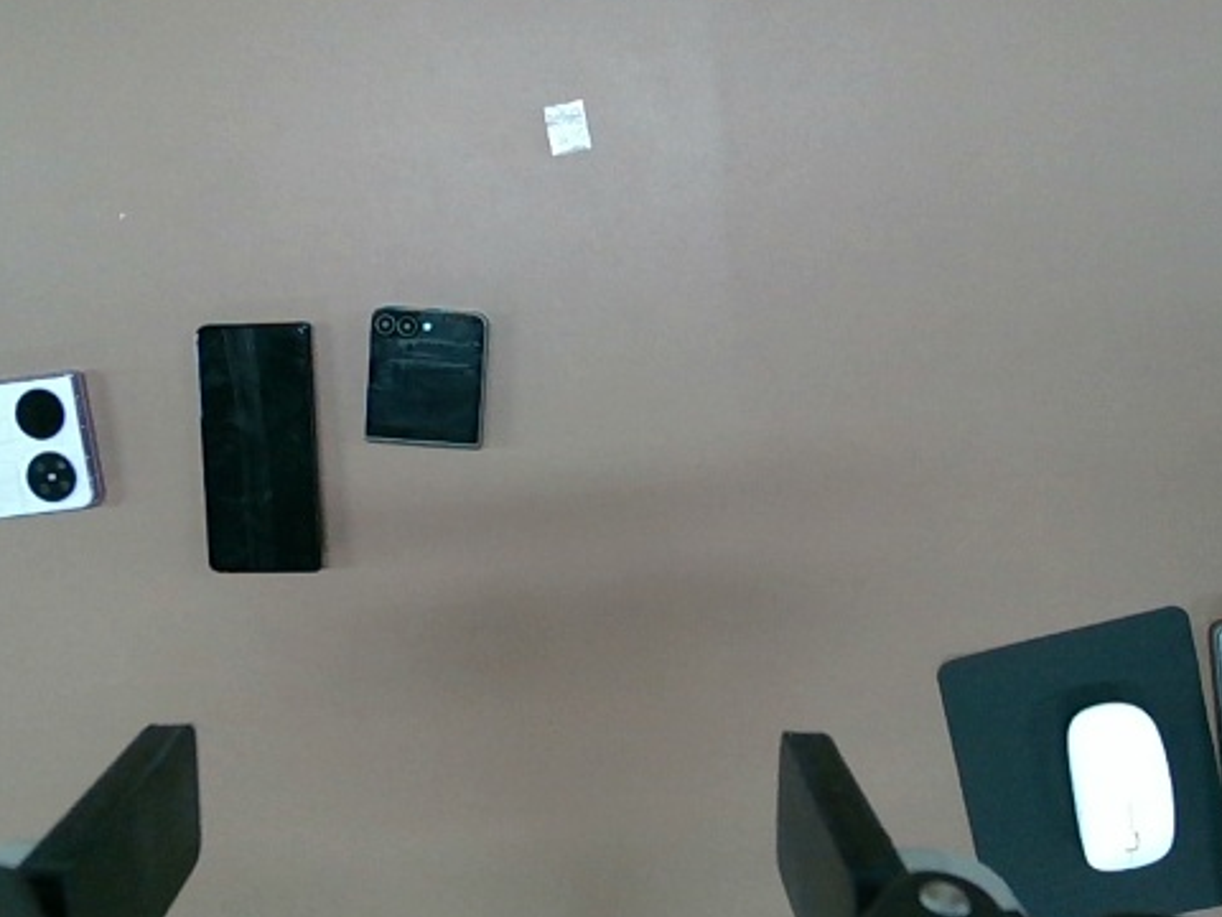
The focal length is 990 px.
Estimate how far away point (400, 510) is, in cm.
62.5
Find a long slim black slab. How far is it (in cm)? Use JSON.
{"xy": [260, 447], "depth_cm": 61.7}
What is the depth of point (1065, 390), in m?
0.605
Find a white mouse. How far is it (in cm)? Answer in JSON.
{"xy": [1126, 783], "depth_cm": 61.9}
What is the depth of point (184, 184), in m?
0.603
